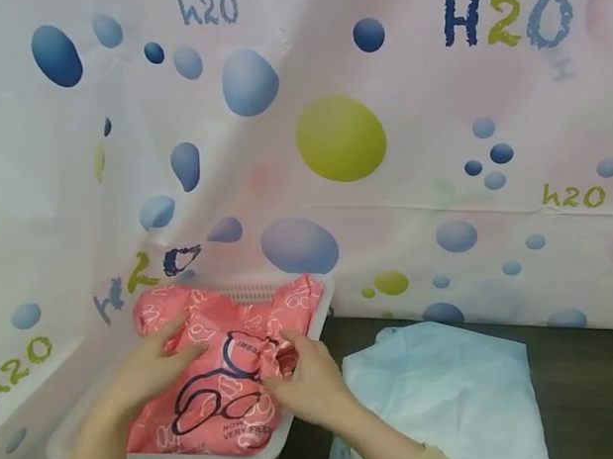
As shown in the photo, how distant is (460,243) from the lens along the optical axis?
0.65 m

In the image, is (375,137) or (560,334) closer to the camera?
(375,137)

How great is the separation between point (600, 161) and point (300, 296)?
1.486 ft

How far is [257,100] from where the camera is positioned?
0.56 m

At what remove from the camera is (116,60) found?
591 millimetres

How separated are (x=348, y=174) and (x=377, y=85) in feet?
0.45

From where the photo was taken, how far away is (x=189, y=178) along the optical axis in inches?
25.89

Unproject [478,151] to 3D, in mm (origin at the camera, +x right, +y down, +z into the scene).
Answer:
(215, -110, 559)

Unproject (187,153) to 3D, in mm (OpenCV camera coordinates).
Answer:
(-152, -110, 655)

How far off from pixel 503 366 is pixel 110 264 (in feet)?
1.79

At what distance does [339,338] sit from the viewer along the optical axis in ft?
2.35

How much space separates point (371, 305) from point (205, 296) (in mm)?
259

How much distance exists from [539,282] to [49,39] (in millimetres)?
662

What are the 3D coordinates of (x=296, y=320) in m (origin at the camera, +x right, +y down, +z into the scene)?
(-0.012, 0.138, 0.657)

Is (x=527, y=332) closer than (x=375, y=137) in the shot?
No

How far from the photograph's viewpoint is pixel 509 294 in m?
0.67

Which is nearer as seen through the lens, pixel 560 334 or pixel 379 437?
pixel 379 437

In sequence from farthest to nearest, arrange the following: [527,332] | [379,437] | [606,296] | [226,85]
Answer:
1. [527,332]
2. [606,296]
3. [226,85]
4. [379,437]

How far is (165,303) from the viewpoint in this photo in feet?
2.30

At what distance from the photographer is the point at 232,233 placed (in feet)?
2.47

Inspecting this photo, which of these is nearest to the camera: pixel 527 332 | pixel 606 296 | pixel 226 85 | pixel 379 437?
pixel 379 437

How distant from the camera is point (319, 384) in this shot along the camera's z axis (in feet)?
1.49

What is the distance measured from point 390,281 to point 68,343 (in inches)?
16.49
